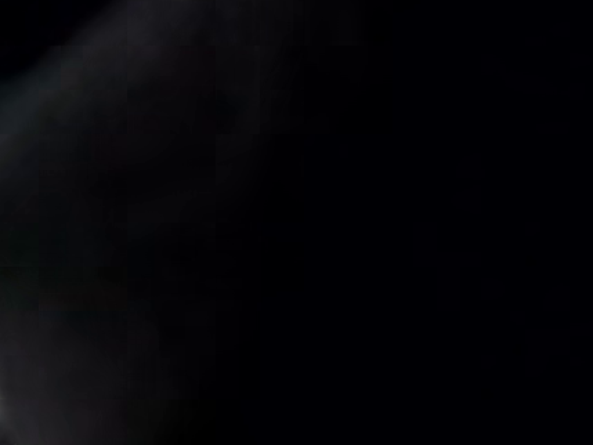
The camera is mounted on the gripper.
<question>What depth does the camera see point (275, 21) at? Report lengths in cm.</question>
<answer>Its depth is about 6.2 cm.</answer>
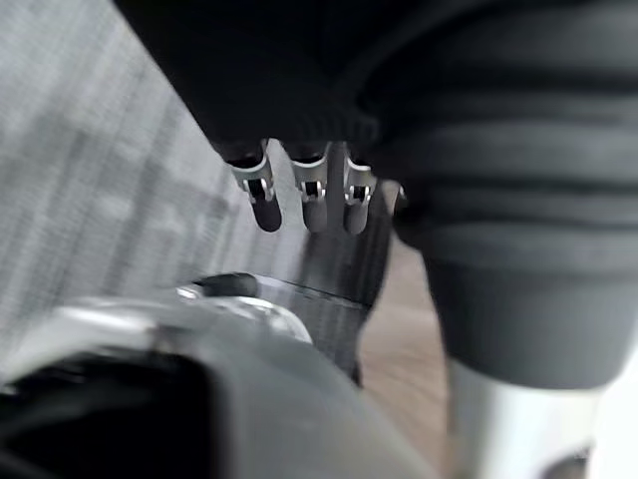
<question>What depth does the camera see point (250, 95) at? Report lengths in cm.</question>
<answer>Its depth is about 7.4 cm.</answer>
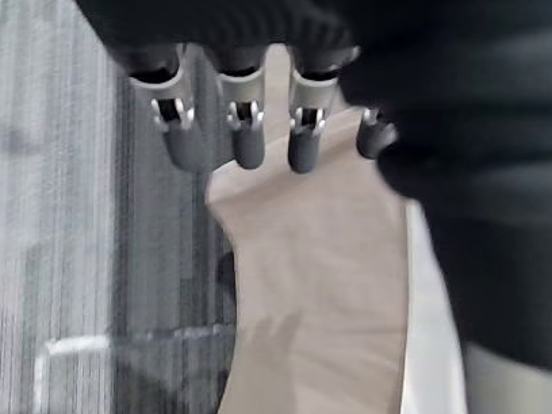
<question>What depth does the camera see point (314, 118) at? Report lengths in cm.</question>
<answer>Its depth is about 15.5 cm.</answer>
